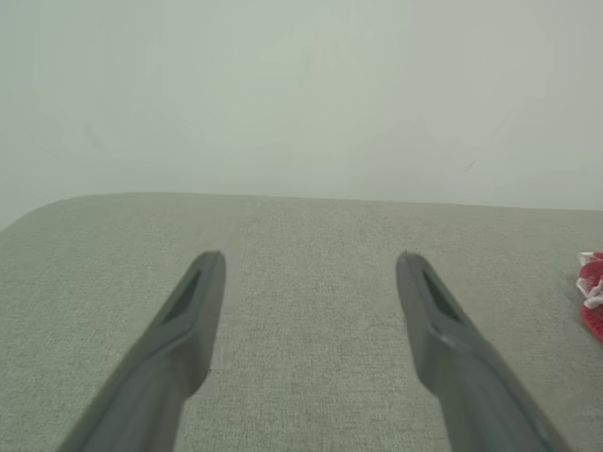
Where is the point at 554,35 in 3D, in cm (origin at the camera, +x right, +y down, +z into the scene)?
(35.4, -26.7, 60.8)

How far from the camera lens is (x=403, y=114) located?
2.125 ft

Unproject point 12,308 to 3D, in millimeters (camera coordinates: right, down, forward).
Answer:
(-215, 61, 306)

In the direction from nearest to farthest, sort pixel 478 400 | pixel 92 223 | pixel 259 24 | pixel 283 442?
pixel 478 400
pixel 283 442
pixel 92 223
pixel 259 24

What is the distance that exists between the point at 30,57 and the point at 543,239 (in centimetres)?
69.9

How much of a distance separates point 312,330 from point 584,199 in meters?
0.637

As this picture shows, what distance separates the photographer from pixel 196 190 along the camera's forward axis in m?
0.690

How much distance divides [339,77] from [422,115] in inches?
5.39

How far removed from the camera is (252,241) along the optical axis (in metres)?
0.393

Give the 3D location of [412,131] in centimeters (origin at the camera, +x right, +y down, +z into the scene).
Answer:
(16.9, -14.4, 65.9)

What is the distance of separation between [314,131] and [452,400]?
0.606 metres

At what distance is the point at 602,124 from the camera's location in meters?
0.658

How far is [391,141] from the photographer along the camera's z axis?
665mm

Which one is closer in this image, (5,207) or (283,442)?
(283,442)

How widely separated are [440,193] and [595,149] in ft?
0.816

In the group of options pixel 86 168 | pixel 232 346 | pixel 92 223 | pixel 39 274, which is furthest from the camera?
pixel 86 168

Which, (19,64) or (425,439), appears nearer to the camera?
(425,439)

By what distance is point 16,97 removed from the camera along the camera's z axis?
626 mm

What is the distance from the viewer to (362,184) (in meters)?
0.691

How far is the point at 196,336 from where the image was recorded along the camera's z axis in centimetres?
8.1

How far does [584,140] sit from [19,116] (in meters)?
0.867

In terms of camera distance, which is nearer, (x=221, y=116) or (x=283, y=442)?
(x=283, y=442)

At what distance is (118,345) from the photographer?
0.891ft
